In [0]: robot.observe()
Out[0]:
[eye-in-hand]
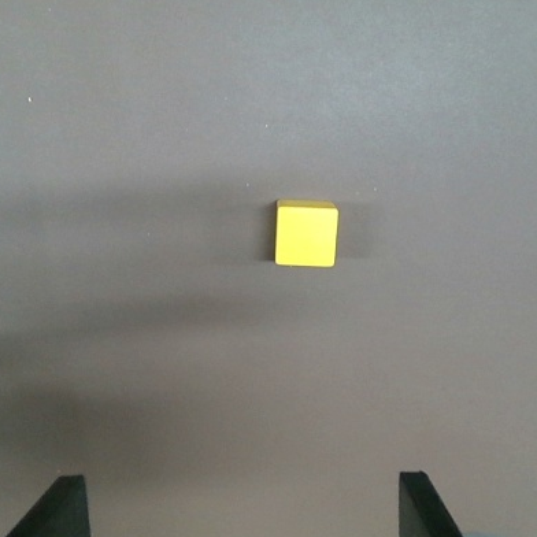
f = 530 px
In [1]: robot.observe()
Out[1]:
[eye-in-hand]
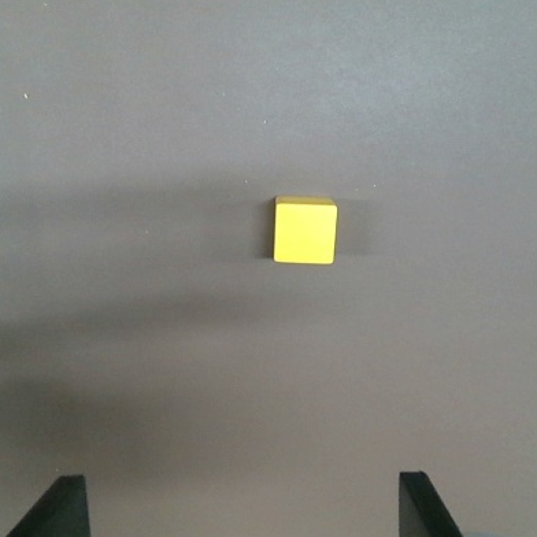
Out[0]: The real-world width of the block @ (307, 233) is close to 5.5 centimetres.
